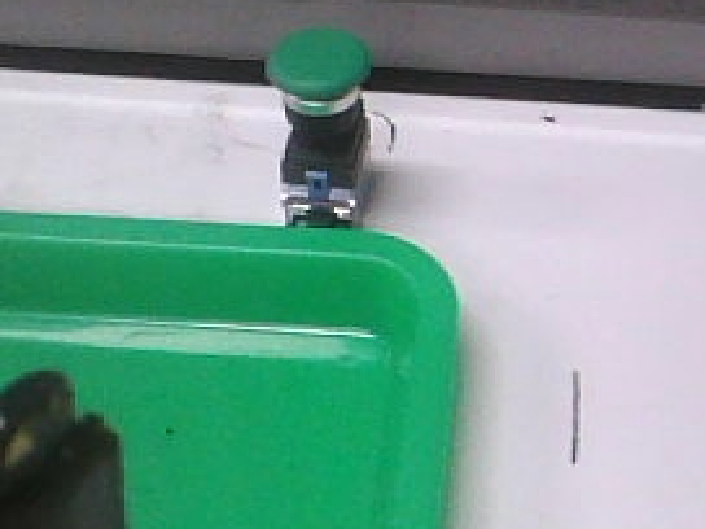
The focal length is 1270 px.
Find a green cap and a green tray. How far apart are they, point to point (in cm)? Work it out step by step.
Green cap: at (322, 63), depth ≈ 46.7 cm
Green tray: at (270, 369), depth ≈ 45.0 cm
Offset across the image ≈ 11.0 cm
Depth offset = 46.7 - 45.0 = 1.7 cm
Distance = √(offset across the image² + depth offset²) = √(11.0² + 1.7²) = 11.1 cm
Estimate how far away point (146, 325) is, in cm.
46.3
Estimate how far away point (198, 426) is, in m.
0.43
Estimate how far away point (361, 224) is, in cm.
50.9
